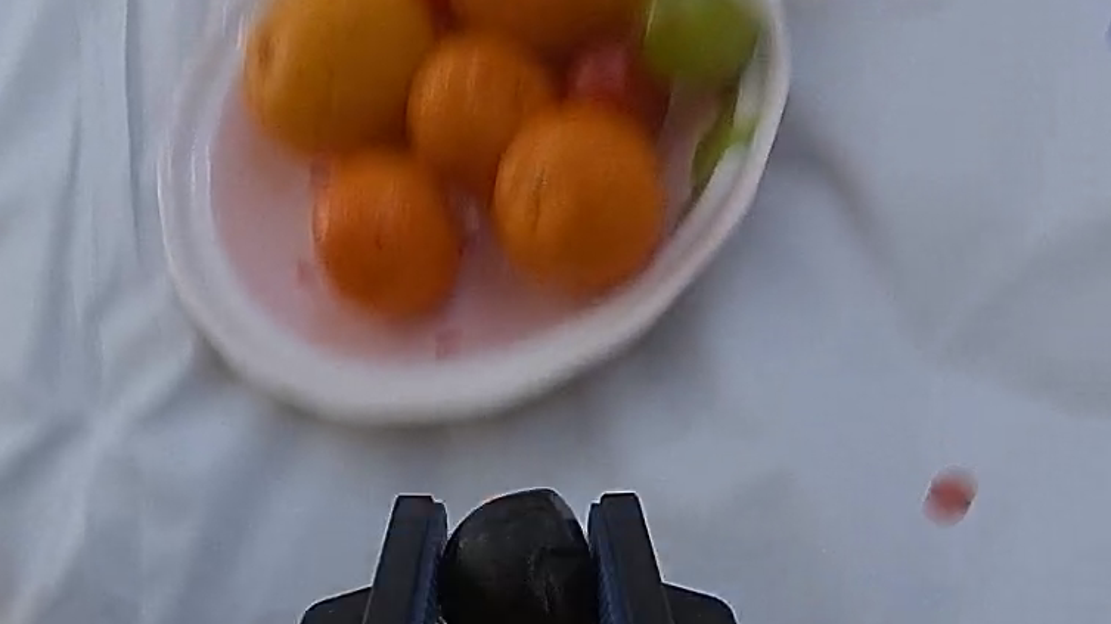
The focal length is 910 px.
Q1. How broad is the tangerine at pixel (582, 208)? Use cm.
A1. 4.2cm.

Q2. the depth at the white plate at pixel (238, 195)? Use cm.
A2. 28.5cm.

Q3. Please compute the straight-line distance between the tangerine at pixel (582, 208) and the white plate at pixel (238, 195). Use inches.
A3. 5.1in.

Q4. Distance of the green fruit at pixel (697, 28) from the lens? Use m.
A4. 0.220m.

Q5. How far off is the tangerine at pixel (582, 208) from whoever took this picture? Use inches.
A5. 8.4in.

